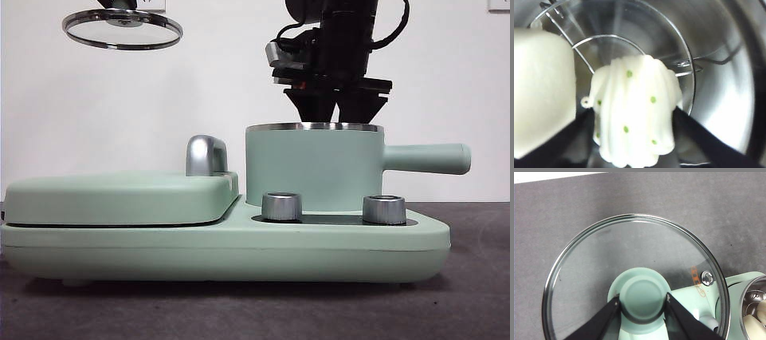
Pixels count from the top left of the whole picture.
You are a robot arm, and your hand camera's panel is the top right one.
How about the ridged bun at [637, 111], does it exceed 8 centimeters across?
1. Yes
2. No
2.

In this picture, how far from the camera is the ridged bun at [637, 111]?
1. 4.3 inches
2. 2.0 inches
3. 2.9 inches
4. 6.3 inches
1.

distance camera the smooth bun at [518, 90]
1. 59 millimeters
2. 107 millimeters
2.

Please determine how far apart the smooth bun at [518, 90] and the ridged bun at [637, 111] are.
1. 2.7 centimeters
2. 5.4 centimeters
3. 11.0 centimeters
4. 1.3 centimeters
2.

